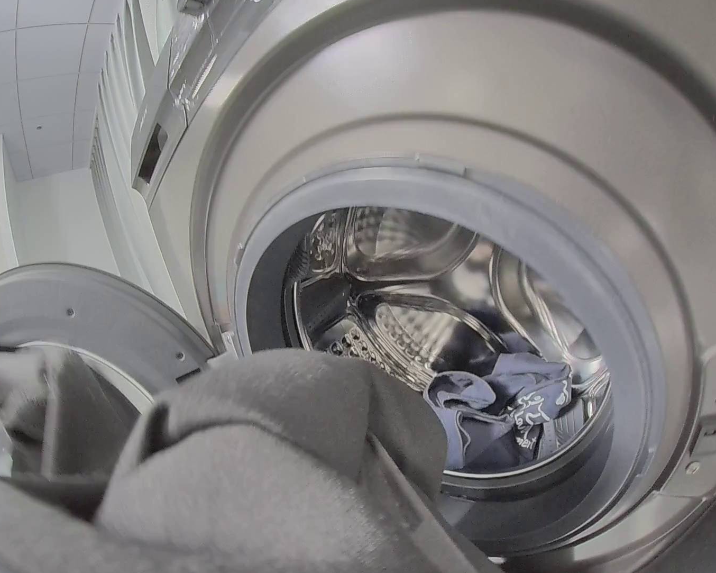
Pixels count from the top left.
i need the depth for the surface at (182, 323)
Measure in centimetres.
27.0 centimetres.
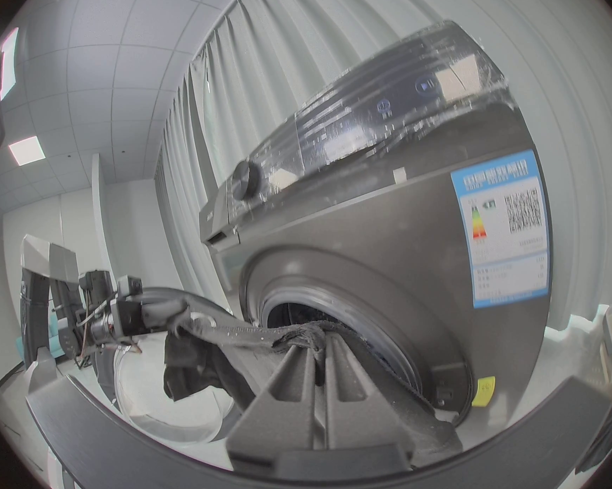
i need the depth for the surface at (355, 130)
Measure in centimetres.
13.4 centimetres.
